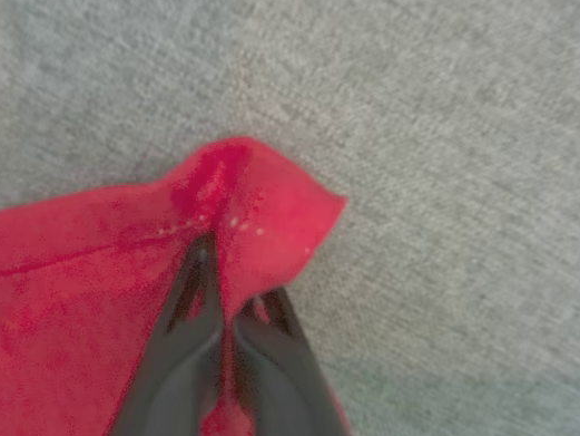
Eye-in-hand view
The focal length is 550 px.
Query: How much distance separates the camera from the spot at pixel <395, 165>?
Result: ~9.6cm.
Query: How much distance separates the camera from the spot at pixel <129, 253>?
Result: ~8.7cm.
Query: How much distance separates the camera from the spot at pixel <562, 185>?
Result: ~10.4cm.
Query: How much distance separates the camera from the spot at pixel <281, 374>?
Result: ~7.2cm.
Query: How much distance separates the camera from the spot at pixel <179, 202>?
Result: ~8.7cm.
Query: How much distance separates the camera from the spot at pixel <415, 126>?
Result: ~9.6cm.
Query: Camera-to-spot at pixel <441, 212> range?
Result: ~10.0cm.
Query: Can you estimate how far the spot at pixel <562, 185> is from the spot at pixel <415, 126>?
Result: ~3.0cm.
